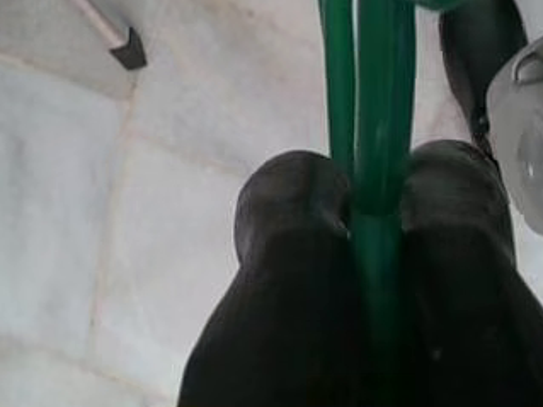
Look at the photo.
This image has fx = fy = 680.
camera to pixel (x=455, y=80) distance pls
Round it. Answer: about 56 centimeters
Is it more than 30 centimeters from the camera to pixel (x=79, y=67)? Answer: yes
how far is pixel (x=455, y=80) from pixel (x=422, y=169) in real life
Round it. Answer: about 50 centimeters
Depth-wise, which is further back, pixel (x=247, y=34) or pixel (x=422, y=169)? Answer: pixel (x=247, y=34)
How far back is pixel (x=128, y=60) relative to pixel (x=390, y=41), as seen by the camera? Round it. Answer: about 53 centimeters
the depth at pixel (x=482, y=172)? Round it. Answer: about 9 centimeters
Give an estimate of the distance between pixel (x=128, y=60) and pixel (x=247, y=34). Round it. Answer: about 11 centimeters
